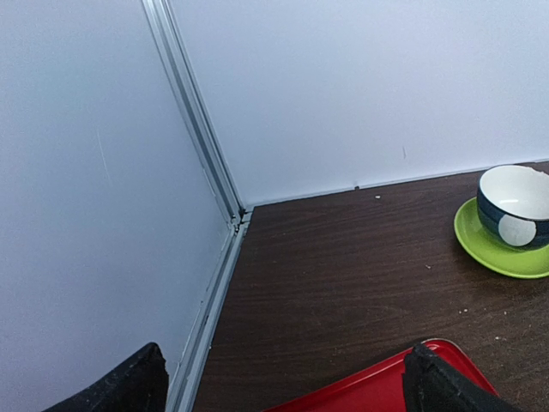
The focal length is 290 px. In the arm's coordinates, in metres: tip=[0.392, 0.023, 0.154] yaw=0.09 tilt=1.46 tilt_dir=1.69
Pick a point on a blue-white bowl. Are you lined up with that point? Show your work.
Blue-white bowl: at (513, 192)
Where the gripper would land, going straight down: below the picture
Gap right in the picture ≈ 0.265 m
Gap up in the picture ≈ 0.200 m
Picture right, in the arm's axes = (cos(yaw), sin(yaw)) = (cos(0.09), sin(0.09)) = (0.996, 0.090)
Picture up, in the arm's axes = (-sin(yaw), cos(yaw)) = (-0.090, 0.996)
Move = gap right × picture right + gap up × picture up = 0.265 × (0.996, 0.090) + 0.200 × (-0.090, 0.996) = (0.246, 0.223) m
Target = tip + move = (0.392, 0.023) + (0.246, 0.223) = (0.638, 0.246) m
Distance to move = √(0.246² + 0.223²) = 0.332 m
Lined up (within 0.02 m)? 0.332 ≥ 0.02, so no
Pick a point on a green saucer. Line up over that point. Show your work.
Green saucer: at (506, 261)
Where the gripper would land, going straight down: below the picture
Gap right in the picture ≈ 0.210 m
Gap up in the picture ≈ 0.131 m
Picture right, in the arm's axes = (cos(yaw), sin(yaw)) = (cos(0.09), sin(0.09)) = (0.996, 0.090)
Picture up, in the arm's axes = (-sin(yaw), cos(yaw)) = (-0.090, 0.996)
Move = gap right × picture right + gap up × picture up = 0.210 × (0.996, 0.090) + 0.131 × (-0.090, 0.996) = (0.197, 0.149) m
Target = tip + move = (0.392, 0.023) + (0.197, 0.149) = (0.589, 0.172) m
Distance to move = √(0.197² + 0.149²) = 0.247 m
Lined up before the move (within 0.02 m)? 0.247 ≥ 0.02, so no
